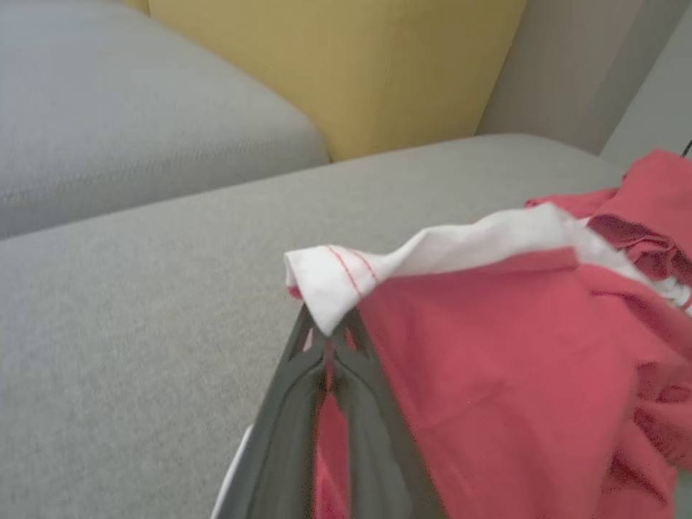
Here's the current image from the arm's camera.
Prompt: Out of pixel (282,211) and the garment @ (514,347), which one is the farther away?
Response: pixel (282,211)

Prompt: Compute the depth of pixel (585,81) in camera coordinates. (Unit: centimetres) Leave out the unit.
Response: 59.4

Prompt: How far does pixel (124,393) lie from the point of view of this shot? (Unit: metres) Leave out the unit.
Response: 0.152

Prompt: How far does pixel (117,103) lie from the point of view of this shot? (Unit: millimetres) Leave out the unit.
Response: 458

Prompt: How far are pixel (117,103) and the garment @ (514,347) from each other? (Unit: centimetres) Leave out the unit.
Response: 55.2

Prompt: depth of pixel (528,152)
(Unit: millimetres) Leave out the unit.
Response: 520

